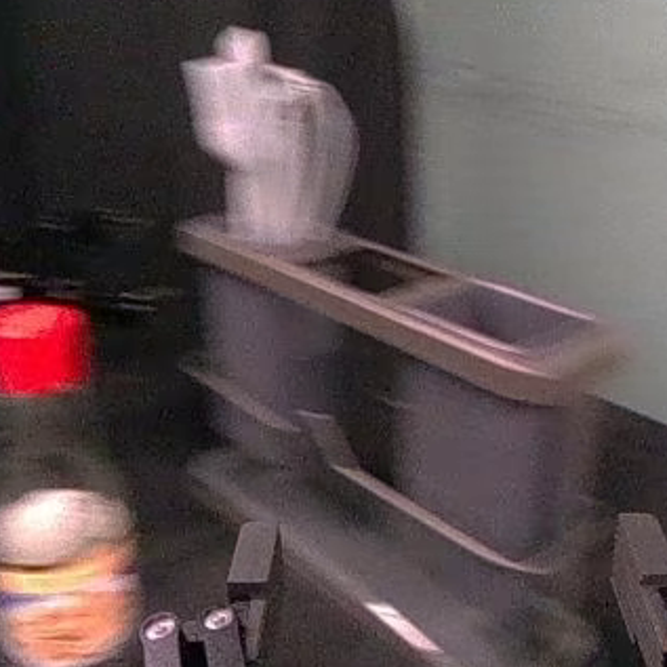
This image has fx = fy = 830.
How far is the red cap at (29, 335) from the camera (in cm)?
29.5
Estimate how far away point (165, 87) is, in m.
0.97
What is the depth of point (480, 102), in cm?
101.0
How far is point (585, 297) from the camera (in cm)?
95.6
